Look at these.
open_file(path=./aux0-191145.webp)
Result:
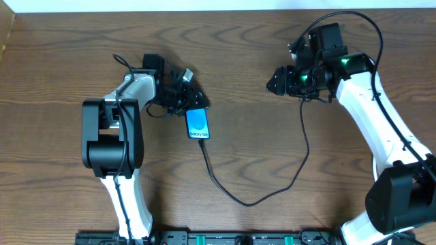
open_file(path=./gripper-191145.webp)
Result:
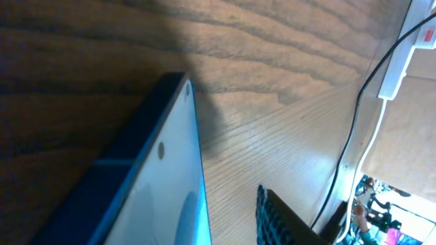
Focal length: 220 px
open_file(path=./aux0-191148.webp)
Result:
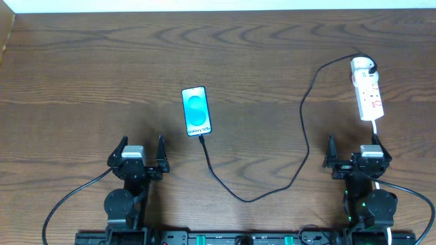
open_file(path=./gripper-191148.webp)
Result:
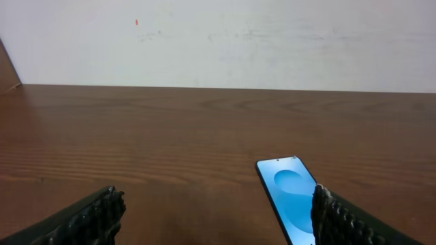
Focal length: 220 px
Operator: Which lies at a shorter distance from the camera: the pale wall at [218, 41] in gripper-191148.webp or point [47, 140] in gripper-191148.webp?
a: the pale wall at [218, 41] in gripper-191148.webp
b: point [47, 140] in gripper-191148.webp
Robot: b: point [47, 140] in gripper-191148.webp
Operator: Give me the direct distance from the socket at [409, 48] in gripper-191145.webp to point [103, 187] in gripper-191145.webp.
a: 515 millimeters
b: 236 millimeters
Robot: a: 515 millimeters
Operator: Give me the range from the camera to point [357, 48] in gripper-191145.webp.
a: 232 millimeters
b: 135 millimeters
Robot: a: 232 millimeters
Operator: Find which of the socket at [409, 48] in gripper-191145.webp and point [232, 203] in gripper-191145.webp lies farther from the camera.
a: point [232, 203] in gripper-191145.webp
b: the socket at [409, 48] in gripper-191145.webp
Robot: b: the socket at [409, 48] in gripper-191145.webp
